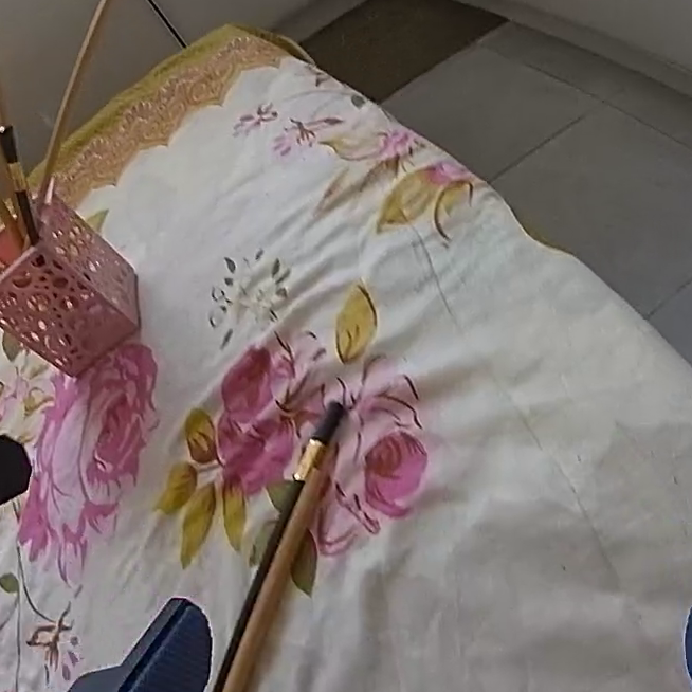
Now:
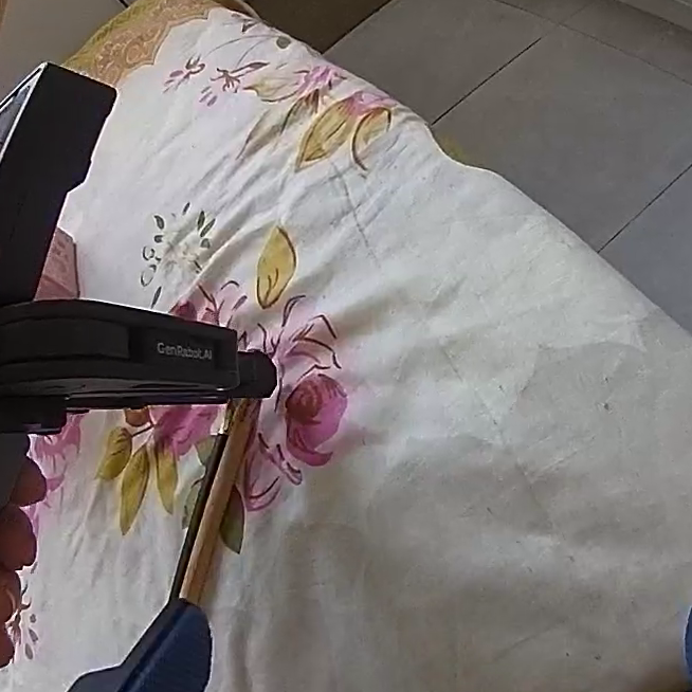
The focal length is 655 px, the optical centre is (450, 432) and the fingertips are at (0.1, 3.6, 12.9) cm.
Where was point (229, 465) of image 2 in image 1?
[304, 509]
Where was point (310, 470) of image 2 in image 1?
[389, 521]
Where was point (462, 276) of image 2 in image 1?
[544, 352]
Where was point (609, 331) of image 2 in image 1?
[680, 414]
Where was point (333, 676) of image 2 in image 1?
out of view
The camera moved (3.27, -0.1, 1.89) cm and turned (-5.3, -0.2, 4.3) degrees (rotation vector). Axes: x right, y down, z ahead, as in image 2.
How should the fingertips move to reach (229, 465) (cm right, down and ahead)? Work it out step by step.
In image 1: (304, 509)
Lens distortion: too large to triangulate
Depth by eye: about 27.0 cm
Right of the camera: about -9.5 cm
Down from the camera: about 1.4 cm
From the fingertips = (right, down, depth) - fingertips = (-9.5, 1.4, 27.0) - (0.1, 3.6, 12.9) = (-9.6, -2.2, 14.1) cm
Is that point where the fingertips would close? no
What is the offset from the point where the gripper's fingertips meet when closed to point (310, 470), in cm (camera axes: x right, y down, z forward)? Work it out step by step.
In image 1: (389, 521)
Lens distortion: small
Corrected for the turn = (389, 521) rotated by (5.3, 0.2, -4.3) degrees = (396, 464)
Disparity in x = 396 - 310 = 86 px
Pixels from centre = 396 - 450 = -54 px
Depth = (focal length * move right - pixels from centre * move ahead) / disparity = (655 * 3.27 - (-54) * 1.89) / 86 = (2141.85 - (-102.06)) / 86 = 2243.91 / 86 = 26.1 cm
Right of the camera = (x - centre x) * depth / focal length = (310 - 450) * 26.1 / 655 = -5.6 cm
Down from the camera = (y - centre y) * depth / focal length = (470 - 432) * 26.1 / 655 = 1.5 cm
From the fingertips = (right, down, depth) - fingertips = (-5.6, 1.5, 26.1) - (0.1, 3.6, 12.9) = (-5.7, -2.1, 13.2) cm
Is that point where the fingertips would close? no
